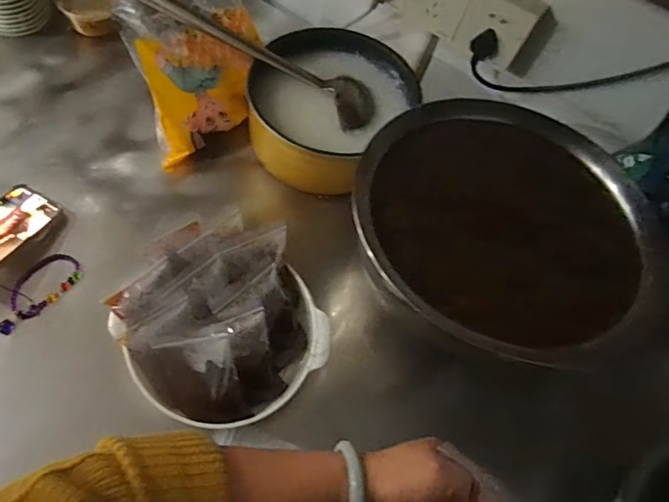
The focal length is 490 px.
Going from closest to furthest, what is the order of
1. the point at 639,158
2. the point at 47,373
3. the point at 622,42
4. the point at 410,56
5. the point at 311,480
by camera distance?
the point at 311,480
the point at 47,373
the point at 639,158
the point at 622,42
the point at 410,56

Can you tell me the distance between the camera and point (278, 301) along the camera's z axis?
1.867ft

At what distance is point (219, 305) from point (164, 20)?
37.3 cm

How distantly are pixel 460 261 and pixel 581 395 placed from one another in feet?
0.710

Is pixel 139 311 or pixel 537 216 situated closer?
pixel 139 311

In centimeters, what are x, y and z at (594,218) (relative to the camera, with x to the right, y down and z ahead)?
(26.7, -3.5, 58.5)

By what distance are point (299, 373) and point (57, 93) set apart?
1.896 feet

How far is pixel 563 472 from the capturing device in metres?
0.672

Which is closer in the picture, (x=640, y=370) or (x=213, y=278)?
(x=213, y=278)

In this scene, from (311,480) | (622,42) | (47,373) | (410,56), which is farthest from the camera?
(410,56)

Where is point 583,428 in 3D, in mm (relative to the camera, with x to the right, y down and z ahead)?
(291, 214, 677)

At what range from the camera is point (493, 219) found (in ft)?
2.155

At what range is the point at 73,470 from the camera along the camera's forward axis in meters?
0.263

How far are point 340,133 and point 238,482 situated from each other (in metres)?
0.445

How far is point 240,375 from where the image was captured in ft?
1.729

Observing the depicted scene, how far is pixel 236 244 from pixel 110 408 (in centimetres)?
23.2

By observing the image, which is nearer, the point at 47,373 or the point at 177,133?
the point at 47,373

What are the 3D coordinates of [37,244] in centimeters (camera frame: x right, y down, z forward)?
(-37.8, -0.8, 57.1)

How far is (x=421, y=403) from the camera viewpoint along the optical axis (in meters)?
0.728

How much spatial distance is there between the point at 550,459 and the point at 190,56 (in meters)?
0.688

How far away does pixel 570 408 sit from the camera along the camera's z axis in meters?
0.687

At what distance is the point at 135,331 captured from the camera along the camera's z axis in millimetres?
516

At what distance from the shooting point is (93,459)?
27.9 cm
